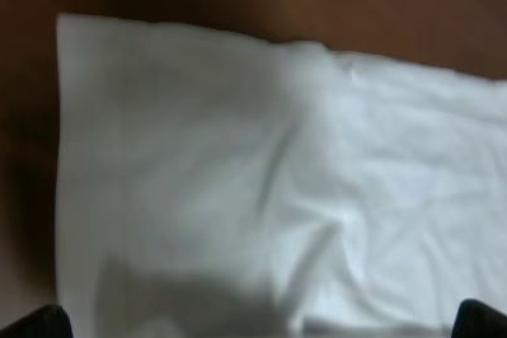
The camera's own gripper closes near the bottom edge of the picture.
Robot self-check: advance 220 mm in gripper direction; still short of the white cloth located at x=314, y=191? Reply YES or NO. NO
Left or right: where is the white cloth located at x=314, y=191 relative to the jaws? right
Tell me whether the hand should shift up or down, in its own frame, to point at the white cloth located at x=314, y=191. down
